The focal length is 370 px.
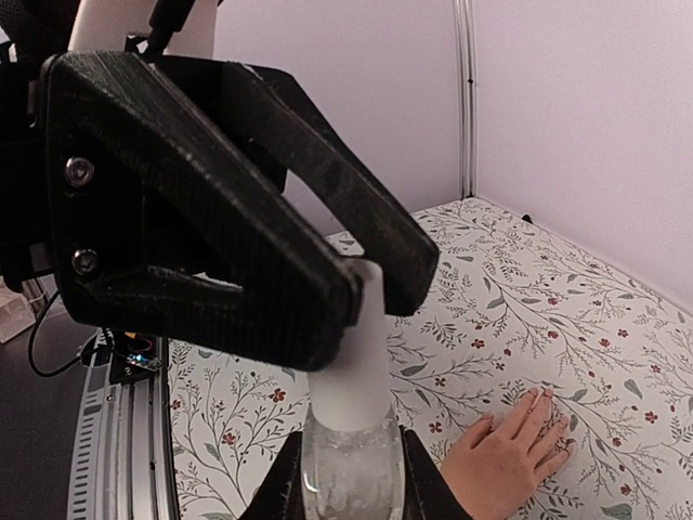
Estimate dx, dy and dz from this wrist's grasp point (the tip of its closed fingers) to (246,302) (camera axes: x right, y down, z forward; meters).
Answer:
(-0.017, -0.045, -0.036)

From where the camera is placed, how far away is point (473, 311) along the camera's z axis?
0.489 metres

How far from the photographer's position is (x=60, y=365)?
446mm

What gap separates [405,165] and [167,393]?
665 millimetres

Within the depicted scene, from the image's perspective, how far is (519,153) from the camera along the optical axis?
712 millimetres

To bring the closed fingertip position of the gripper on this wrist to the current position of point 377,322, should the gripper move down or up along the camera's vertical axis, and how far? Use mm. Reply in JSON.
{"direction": "up", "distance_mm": 41}

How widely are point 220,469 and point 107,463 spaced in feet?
0.463

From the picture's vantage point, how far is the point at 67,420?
1.157ft

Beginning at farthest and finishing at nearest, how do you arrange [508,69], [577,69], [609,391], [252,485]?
[508,69], [577,69], [609,391], [252,485]

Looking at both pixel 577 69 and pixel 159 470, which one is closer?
pixel 159 470

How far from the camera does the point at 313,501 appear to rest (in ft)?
0.197

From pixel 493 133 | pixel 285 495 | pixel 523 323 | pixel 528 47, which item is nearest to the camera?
pixel 285 495

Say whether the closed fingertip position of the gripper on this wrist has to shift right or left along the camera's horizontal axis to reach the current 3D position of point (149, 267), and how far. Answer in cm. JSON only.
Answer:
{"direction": "left", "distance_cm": 5.0}

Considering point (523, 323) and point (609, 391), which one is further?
point (523, 323)

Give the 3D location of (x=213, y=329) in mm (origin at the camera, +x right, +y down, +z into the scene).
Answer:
(-24, 13, 63)

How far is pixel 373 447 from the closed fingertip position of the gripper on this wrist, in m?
0.033

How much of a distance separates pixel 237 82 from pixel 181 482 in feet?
1.203

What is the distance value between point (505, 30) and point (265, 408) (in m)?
0.801

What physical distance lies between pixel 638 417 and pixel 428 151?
0.695 m

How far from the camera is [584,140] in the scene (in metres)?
0.548

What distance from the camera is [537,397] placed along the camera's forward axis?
1.073 feet

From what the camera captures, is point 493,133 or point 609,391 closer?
point 609,391

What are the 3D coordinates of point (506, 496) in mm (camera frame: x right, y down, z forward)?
(128, 192, 235)

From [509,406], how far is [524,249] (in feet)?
1.155

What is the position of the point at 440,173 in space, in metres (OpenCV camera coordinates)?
(0.225, -0.204, 0.865)

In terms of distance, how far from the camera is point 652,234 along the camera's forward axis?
46.3 centimetres

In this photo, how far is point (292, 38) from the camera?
1.972 feet
